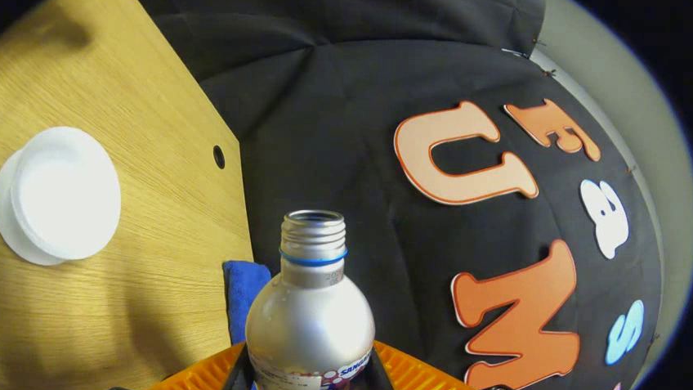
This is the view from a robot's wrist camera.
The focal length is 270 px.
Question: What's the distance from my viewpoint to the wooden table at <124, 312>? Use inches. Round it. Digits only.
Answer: 6

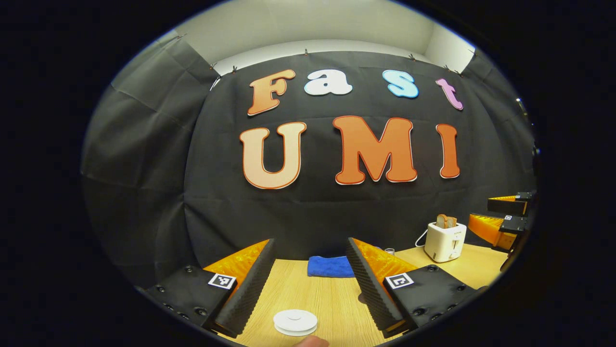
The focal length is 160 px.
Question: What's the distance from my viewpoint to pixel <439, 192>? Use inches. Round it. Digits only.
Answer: 21

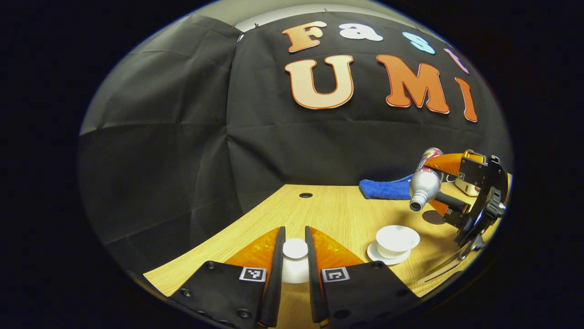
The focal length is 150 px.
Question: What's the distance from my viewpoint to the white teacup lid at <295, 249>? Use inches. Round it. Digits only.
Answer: 4

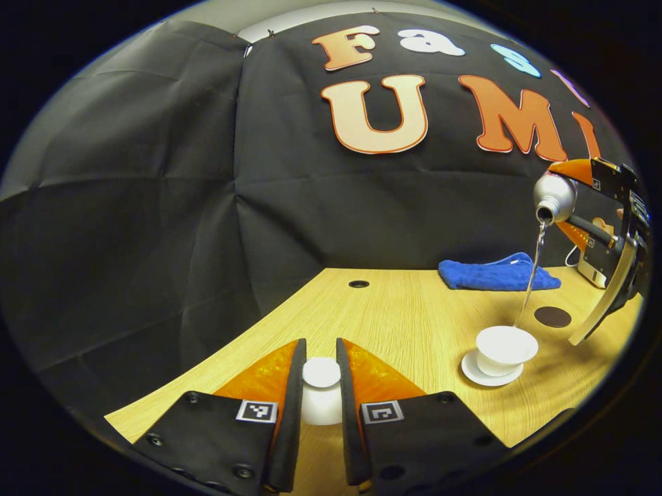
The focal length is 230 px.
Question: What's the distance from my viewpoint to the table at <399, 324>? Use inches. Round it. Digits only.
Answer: 15

